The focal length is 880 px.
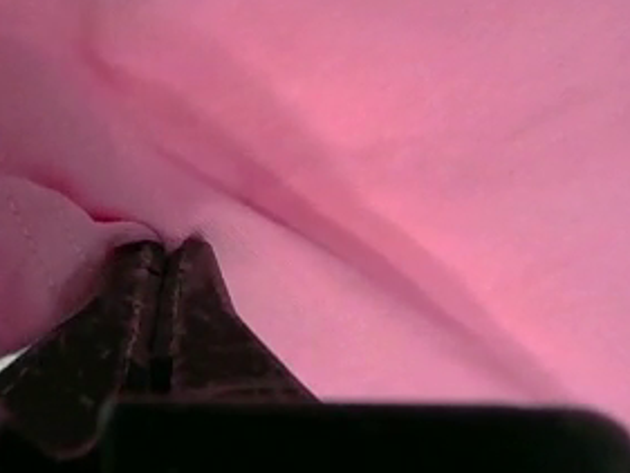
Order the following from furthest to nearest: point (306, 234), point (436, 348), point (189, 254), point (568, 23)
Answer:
point (436, 348) > point (306, 234) > point (568, 23) > point (189, 254)

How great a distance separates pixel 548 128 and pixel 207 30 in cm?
7.7

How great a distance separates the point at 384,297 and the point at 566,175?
0.169 ft

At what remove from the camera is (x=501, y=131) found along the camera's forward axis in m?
0.195

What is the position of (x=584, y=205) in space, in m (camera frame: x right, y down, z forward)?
(0.061, -0.008, 0.211)

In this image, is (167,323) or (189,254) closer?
(167,323)

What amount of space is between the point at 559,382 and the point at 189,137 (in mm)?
126

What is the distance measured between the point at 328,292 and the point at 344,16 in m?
0.073

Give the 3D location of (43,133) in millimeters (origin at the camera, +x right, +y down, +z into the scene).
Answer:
(-56, -21, 177)

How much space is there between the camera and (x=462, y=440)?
36mm

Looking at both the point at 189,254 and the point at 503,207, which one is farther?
the point at 503,207

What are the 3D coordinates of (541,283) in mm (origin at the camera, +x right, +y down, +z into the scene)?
(55, 11, 226)

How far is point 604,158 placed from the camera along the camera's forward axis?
0.665ft

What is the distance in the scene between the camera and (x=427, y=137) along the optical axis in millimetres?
194

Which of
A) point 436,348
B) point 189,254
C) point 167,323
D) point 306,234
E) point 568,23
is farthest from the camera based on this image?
point 436,348

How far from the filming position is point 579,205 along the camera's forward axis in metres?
0.211

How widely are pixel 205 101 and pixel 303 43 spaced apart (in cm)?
2.4

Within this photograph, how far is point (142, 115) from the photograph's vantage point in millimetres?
181

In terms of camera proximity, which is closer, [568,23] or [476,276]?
[568,23]

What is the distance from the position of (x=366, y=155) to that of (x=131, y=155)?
51 millimetres

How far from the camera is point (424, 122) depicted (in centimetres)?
19.2

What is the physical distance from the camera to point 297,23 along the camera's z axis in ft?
0.568

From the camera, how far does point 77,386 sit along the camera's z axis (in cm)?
8.4
